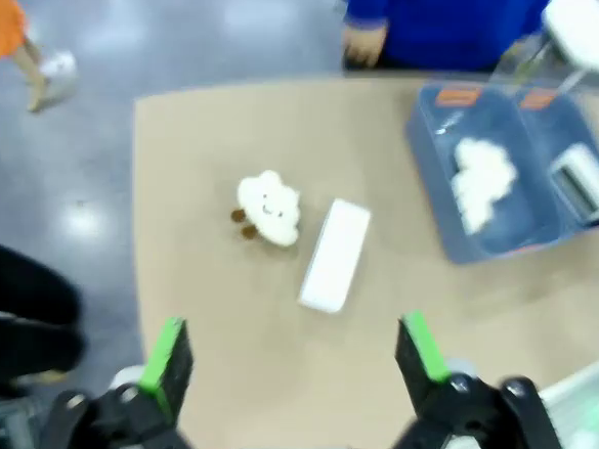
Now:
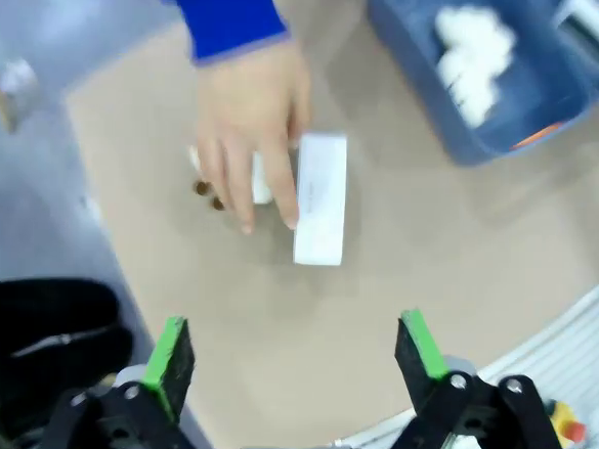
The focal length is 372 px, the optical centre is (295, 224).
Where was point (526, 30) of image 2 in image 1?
[526, 170]
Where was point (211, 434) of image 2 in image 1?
hidden
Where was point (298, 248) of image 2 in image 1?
[306, 288]
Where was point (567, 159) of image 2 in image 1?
[536, 280]
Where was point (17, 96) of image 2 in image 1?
[53, 83]
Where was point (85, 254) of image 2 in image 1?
[63, 255]
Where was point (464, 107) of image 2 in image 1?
[464, 217]
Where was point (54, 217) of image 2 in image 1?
[47, 209]
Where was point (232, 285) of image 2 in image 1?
[235, 309]
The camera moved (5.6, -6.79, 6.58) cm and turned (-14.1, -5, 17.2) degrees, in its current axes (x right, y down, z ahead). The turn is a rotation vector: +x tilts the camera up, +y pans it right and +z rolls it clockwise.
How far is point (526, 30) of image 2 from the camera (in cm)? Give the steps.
Match in image 1: (526, 170)
Lens distortion: too large to triangulate
Depth by eye ≈ 38.3 cm
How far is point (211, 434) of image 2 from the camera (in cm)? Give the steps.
Match in image 1: hidden, so can't triangulate
Depth by eye ≈ 42.7 cm
